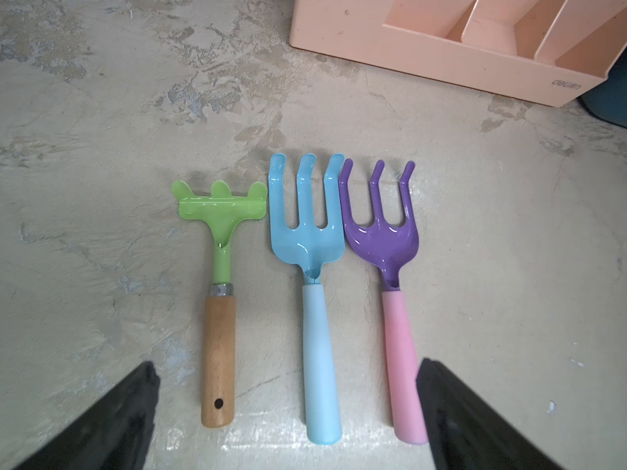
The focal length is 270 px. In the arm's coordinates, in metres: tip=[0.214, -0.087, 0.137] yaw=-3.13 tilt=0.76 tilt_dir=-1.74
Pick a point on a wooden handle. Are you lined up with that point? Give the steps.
Wooden handle: pixel (218, 403)
Going straight down, the gripper lands at: (266, 338)
Offset right in the picture ~ -0.032 m
Offset up in the picture ~ -0.035 m
Picture right, in the arm's axes = (cos(yaw), sin(yaw)) = (cos(-3.13), sin(-3.13)) = (-1.000, -0.012)
Picture up, in the arm's axes = (-sin(yaw), cos(yaw)) = (0.012, -1.000)
Move = offset right * picture right + offset up * picture up = -0.032 * (-1.000, -0.012) + (-0.035) * (0.012, -1.000) = (0.032, 0.035) m
Target = tip + move = (0.214, -0.087) + (0.032, 0.035) = (0.246, -0.052) m
Length of the move = sqrt(0.032**2 + 0.035**2) = 0.047 m
Lined up (within 0.02 m)? 0.047 >= 0.02, so no
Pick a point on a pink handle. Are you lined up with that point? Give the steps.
Pink handle: pixel (403, 366)
Going straight down, the gripper lands at: (266, 338)
Offset right in the picture ~ 0.104 m
Offset up in the picture ~ -0.019 m
Picture right, in the arm's axes = (cos(yaw), sin(yaw)) = (cos(-3.13), sin(-3.13)) = (-1.000, -0.012)
Picture up, in the arm's axes = (-sin(yaw), cos(yaw)) = (0.012, -1.000)
Move = offset right * picture right + offset up * picture up = 0.104 * (-1.000, -0.012) + (-0.019) * (0.012, -1.000) = (-0.104, 0.018) m
Target = tip + move = (0.214, -0.087) + (-0.104, 0.018) = (0.110, -0.069) m
Length of the move = sqrt((-0.104)**2 + 0.018**2) = 0.106 m
Lined up (within 0.02 m)? 0.106 >= 0.02, so no
